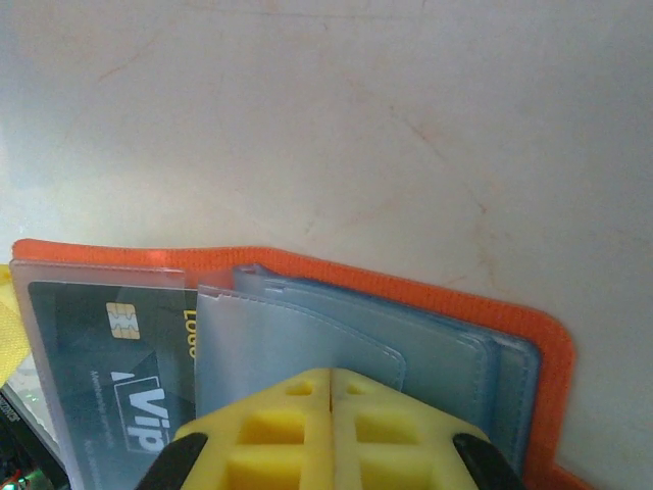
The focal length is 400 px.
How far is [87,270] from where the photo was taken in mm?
108

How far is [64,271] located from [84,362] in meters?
0.029

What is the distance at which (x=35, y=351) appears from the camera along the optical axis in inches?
4.67

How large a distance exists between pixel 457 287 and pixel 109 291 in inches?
3.53

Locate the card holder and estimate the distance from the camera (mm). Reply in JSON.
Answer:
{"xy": [406, 284], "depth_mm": 82}

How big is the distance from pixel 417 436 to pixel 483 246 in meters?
0.035

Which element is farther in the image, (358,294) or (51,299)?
(51,299)

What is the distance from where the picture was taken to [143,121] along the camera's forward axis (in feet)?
0.399

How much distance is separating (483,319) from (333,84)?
0.177 ft

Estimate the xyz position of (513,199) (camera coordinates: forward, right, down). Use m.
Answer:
(0.066, 0.031, -0.008)

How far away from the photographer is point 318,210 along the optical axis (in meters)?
0.091

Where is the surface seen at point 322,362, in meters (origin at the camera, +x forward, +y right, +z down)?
(0.094, 0.000, 0.028)

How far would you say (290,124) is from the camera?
8.9 cm

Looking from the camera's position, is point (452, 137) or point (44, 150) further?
point (44, 150)

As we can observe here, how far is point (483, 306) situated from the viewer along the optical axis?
0.074 metres

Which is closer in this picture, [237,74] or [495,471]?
[495,471]

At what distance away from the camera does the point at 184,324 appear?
107 millimetres

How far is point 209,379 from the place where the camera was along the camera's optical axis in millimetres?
111
